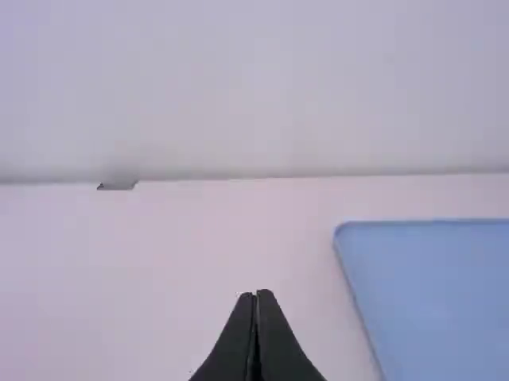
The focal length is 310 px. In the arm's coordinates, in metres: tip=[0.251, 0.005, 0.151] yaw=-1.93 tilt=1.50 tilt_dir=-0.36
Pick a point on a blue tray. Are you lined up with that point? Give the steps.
Blue tray: at (429, 285)
Where the gripper would land if lowered straight down: below the picture
Offset right in the picture ≈ 0.192 m
Offset up in the picture ≈ 0.186 m
Picture right, in the arm's axes = (cos(yaw), sin(yaw)) = (cos(-1.93), sin(-1.93)) = (-0.352, -0.936)
Picture up, in the arm's axes = (-sin(yaw), cos(yaw)) = (0.936, -0.352)
Move = offset right * picture right + offset up * picture up = 0.192 * (-0.352, -0.936) + 0.186 * (0.936, -0.352) = (0.107, -0.245) m
New position = tip + move = (0.251, 0.005) + (0.107, -0.245) = (0.358, -0.240) m
Distance to move = sqrt(0.107^2 + (-0.245)^2) = 0.267 m
Lined up (within 0.02 m)? 0.267 >= 0.02, so no
